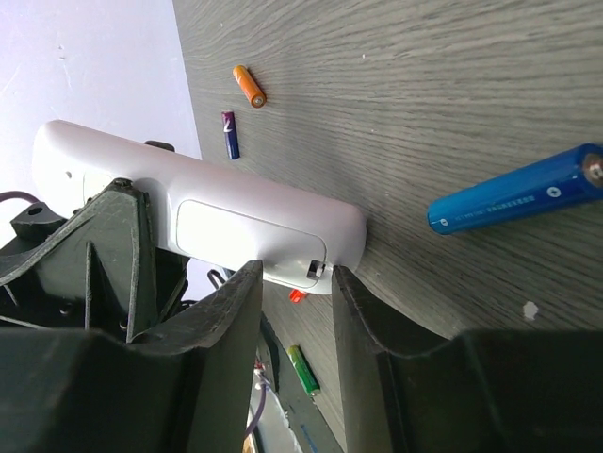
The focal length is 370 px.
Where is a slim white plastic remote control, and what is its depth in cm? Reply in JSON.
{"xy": [224, 217], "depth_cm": 14.2}
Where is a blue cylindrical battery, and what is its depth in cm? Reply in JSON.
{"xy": [563, 179], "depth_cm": 6.5}
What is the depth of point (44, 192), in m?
0.154
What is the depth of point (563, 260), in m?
0.078
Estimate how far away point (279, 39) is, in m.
0.194
